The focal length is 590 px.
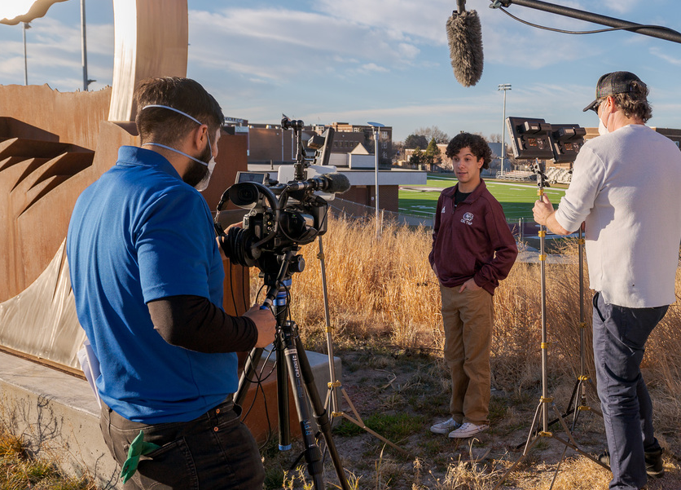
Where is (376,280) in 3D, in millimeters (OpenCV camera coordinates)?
(482, 472, 7802)

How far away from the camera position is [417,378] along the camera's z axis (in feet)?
17.0

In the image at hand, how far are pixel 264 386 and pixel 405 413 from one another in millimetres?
1193

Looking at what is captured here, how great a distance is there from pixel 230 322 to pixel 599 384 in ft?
6.54

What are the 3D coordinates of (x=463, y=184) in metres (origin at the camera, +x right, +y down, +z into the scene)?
(0.84, -0.41, 3.99)

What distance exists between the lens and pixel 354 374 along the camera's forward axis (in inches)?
212

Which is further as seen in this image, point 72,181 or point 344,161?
point 344,161

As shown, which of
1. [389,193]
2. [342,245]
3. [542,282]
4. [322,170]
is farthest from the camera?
[389,193]

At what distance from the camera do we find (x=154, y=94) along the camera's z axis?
5.42 feet

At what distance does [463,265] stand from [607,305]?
4.13 feet

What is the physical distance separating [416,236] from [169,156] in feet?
26.0

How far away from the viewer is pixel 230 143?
152 inches

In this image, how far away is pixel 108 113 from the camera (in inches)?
162

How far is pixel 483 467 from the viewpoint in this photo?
11.6 feet

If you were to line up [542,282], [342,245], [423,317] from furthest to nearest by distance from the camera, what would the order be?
[342,245] > [423,317] > [542,282]

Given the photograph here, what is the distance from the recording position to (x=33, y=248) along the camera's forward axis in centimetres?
436

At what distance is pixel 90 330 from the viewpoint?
169cm

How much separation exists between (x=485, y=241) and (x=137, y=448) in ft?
9.18

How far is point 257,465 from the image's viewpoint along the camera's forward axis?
1733mm

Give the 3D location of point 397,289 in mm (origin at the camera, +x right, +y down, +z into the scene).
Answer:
(706, 545, 7339)

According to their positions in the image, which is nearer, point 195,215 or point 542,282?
point 195,215

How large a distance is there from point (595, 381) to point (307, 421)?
3.13m

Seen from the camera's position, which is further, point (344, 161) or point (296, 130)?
point (344, 161)
